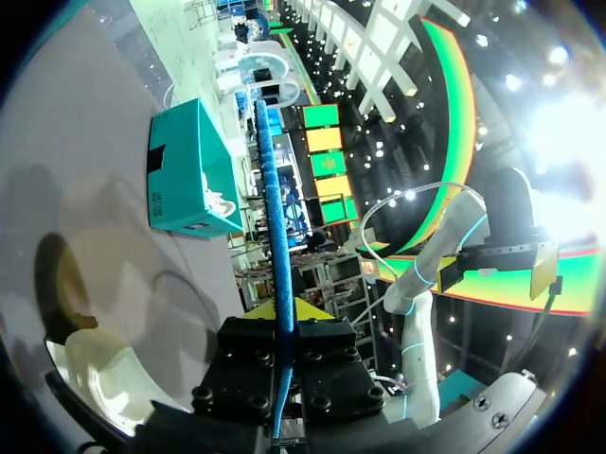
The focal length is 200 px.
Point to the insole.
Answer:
(275, 208)

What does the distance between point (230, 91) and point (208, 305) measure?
6049mm

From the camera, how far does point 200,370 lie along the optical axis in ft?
1.121

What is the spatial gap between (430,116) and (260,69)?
15.883 ft

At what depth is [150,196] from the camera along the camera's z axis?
1.115ft

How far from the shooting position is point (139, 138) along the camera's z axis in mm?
309

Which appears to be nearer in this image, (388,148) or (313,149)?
(388,148)

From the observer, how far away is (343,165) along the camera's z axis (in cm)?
723.8

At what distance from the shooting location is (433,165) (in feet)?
12.741

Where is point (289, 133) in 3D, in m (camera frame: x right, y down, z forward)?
(-0.281, -3.421, 6.841)

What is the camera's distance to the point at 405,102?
4091 mm

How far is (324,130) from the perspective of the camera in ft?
22.797

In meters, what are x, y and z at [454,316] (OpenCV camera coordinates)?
(4.129, 2.363, 3.653)

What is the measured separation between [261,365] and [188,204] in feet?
1.167

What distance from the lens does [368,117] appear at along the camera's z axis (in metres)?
5.792

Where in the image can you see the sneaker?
(104, 369)

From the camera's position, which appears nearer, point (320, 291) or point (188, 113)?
point (188, 113)

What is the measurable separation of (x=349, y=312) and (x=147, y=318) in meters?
2.501

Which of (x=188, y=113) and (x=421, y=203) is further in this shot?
(x=421, y=203)
